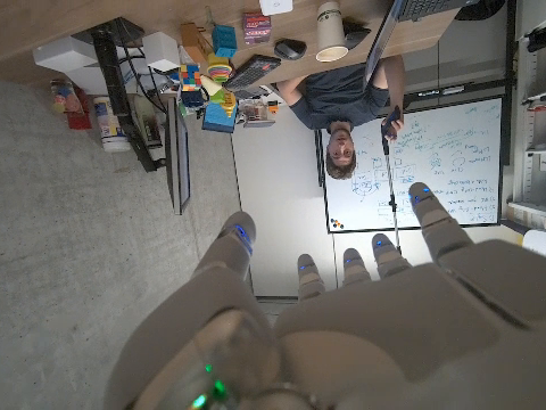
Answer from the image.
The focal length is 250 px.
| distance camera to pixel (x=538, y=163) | 158.0 cm |
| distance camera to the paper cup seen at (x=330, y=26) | 67.7 cm |
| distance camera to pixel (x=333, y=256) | 231.4 cm |
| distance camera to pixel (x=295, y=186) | 234.6 cm |
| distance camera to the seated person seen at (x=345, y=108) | 148.9 cm |
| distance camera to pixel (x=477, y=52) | 171.7 cm |
